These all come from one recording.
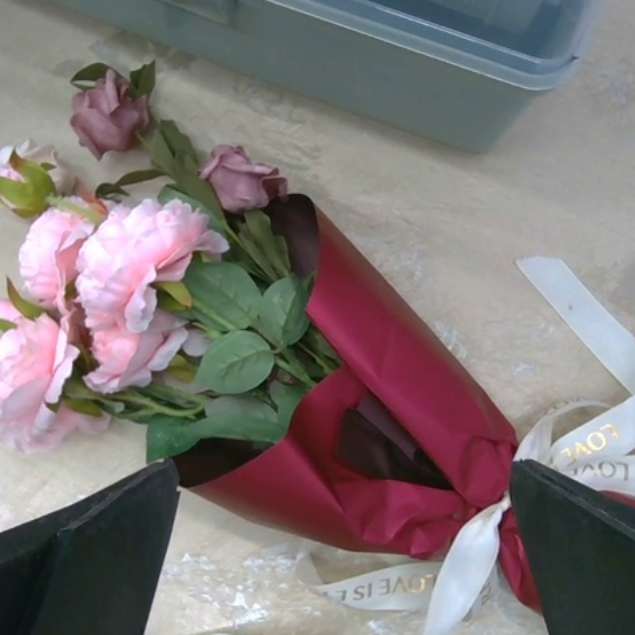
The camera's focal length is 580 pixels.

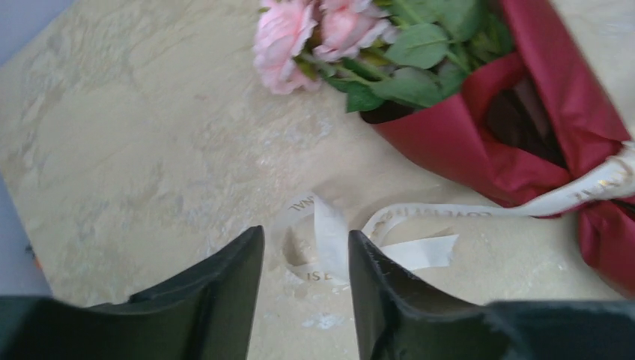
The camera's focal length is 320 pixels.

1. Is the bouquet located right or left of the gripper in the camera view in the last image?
right
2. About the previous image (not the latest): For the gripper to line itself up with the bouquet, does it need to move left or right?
left
